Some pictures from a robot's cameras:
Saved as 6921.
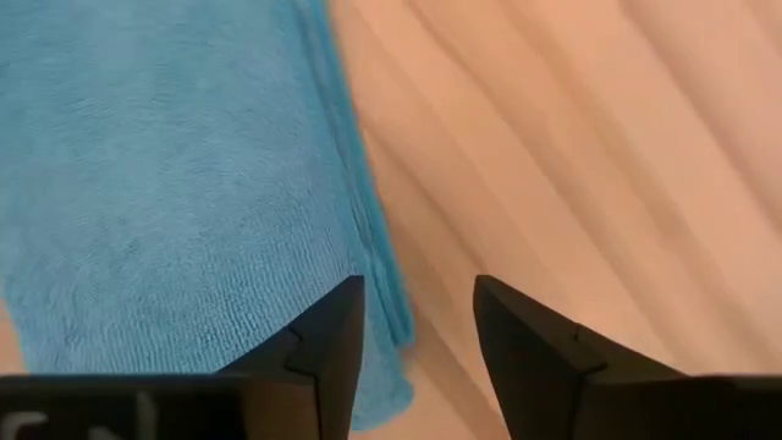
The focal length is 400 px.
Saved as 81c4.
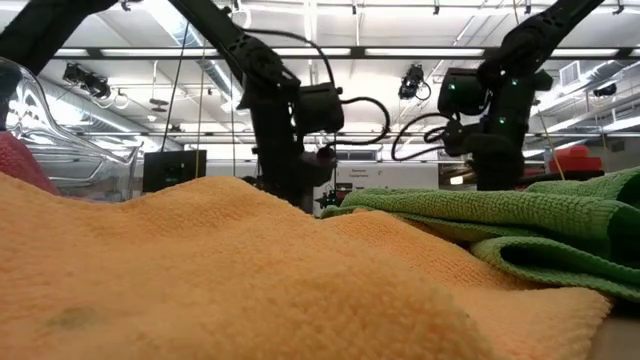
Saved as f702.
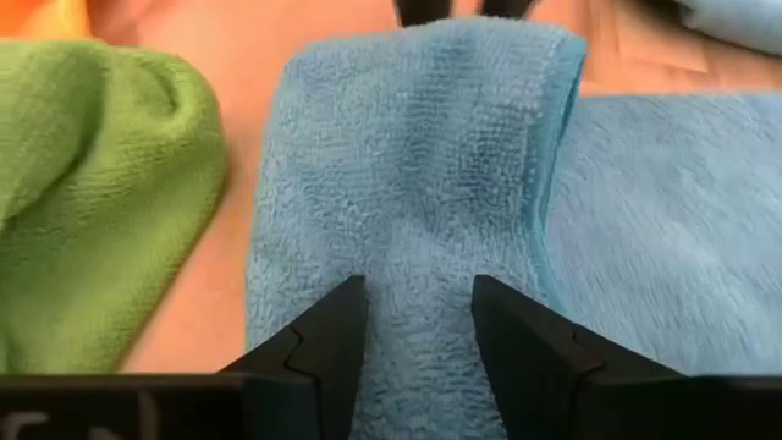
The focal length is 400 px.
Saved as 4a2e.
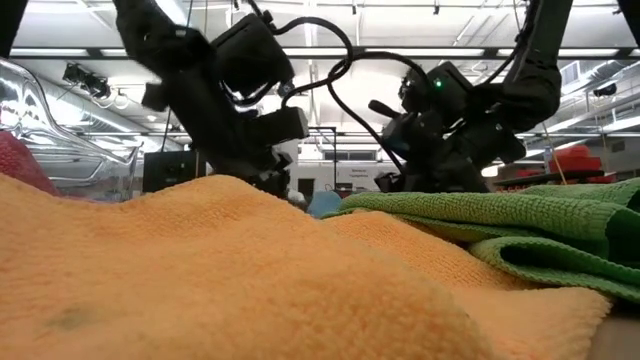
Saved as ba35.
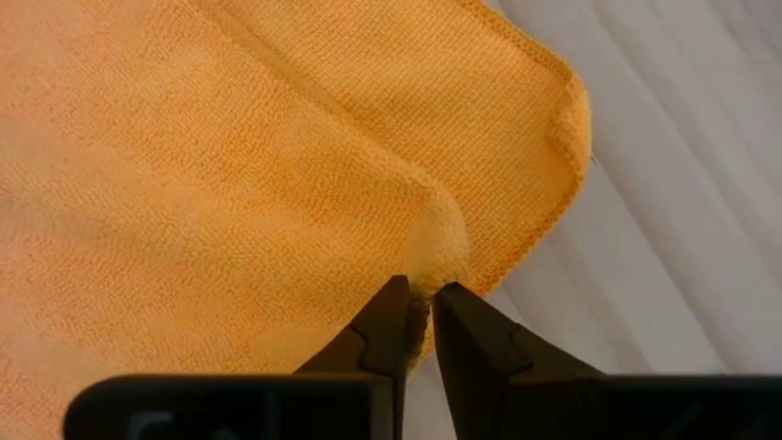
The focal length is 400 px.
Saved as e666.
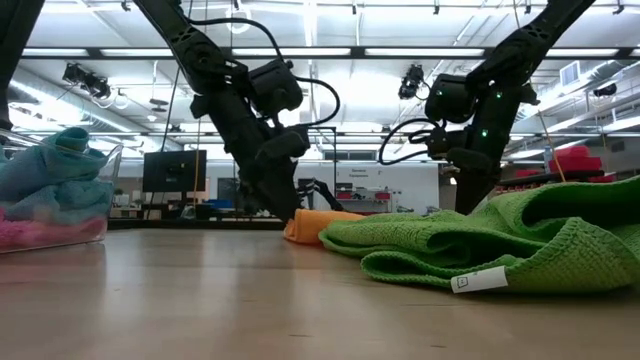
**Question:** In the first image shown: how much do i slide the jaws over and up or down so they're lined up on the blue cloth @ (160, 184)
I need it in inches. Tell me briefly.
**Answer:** About 4 inches to the left and 1 inch up.

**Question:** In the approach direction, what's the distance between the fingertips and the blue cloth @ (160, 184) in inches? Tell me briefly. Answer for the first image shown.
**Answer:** Approximately 2 inches.

